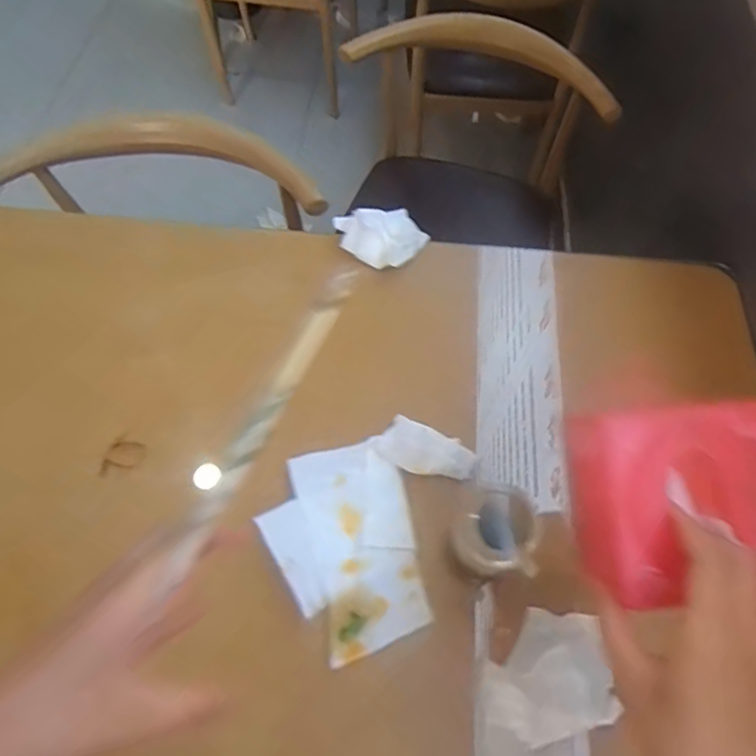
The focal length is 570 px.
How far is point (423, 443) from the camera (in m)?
0.551
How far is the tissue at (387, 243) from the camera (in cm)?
69.5
